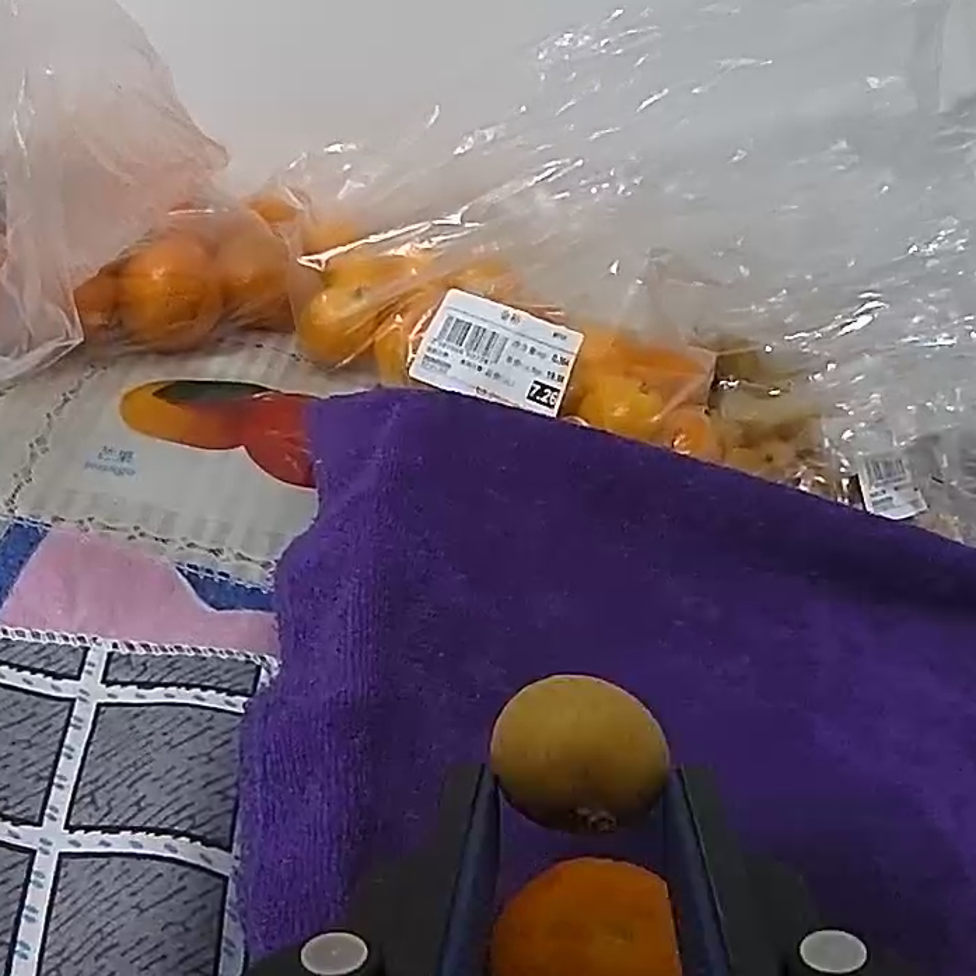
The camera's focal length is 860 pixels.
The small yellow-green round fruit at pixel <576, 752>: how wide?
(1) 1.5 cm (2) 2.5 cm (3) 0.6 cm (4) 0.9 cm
(2) 2.5 cm
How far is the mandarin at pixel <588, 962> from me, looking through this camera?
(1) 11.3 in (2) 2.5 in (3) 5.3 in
(3) 5.3 in
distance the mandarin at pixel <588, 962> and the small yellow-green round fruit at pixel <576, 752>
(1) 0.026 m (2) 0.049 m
(2) 0.049 m
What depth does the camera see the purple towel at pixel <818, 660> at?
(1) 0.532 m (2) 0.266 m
(2) 0.266 m
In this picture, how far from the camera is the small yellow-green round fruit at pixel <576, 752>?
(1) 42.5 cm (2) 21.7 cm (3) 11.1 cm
(3) 11.1 cm
